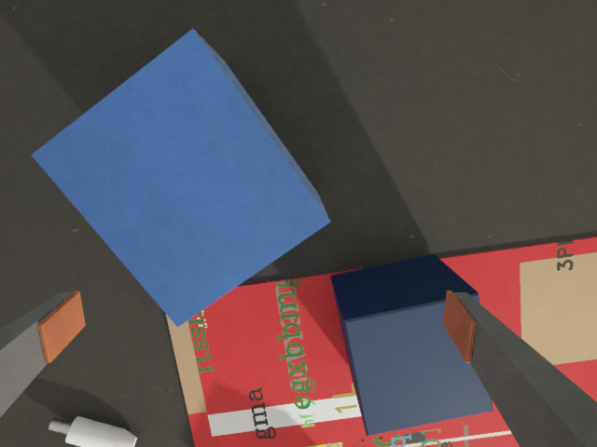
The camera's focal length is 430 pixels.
[request] is the block at (185, 179) more distant from the lens than the plug at (92, 433)
Return a boolean.
[reply] false
[request] is pixel (370, 139) more distant from the lens than the cube at (406, 345)
Return a boolean.
[reply] true
[request] is pixel (471, 95) more distant from the lens than pixel (261, 150)
Return a boolean.
[reply] true
[request] is pixel (111, 139) more distant from the lens than pixel (280, 368)
Return a boolean.
[reply] false
[request] Let me know the depth of pixel (504, 68). Use inches. Leave out the unit.
[reply] 7.4
[request] Depth estimate for pixel (473, 238), please. Use inches. Leave out the unit.
[reply] 8.0
